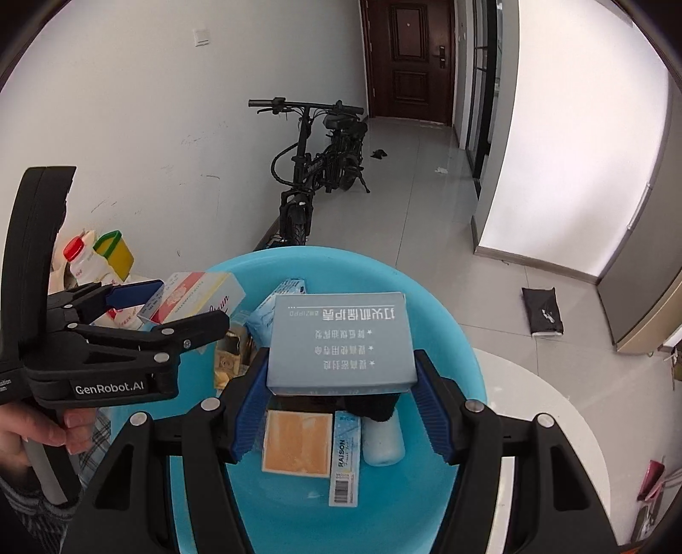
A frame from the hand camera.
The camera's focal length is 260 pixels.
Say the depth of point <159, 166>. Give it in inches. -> 28.5 in
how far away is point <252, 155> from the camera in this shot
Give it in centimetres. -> 123.9 cm
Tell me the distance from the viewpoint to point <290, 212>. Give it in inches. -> 46.0 in
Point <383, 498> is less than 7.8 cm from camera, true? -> no
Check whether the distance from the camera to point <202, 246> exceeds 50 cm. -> yes
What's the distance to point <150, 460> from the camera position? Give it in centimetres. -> 4.5 cm
